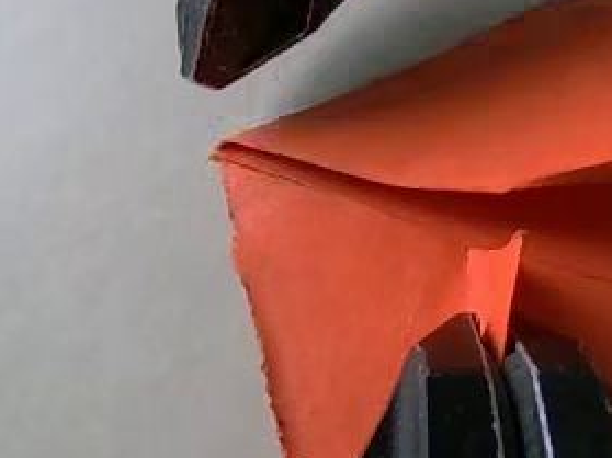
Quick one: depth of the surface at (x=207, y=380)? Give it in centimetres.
Looking through the camera, the surface at (x=207, y=380) is about 12.0 centimetres away.
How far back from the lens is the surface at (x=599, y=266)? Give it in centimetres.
From the lens, the surface at (x=599, y=266) is about 9.8 centimetres away.
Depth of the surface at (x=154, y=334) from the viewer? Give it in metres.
The distance between the lens and the surface at (x=154, y=334) is 0.129 metres.
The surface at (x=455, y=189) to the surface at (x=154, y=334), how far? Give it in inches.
The distance of the surface at (x=455, y=189) from the surface at (x=154, y=334) is about 2.0 inches.
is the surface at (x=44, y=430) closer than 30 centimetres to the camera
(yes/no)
yes
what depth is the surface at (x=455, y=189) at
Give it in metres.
The surface at (x=455, y=189) is at a depth of 0.108 metres.
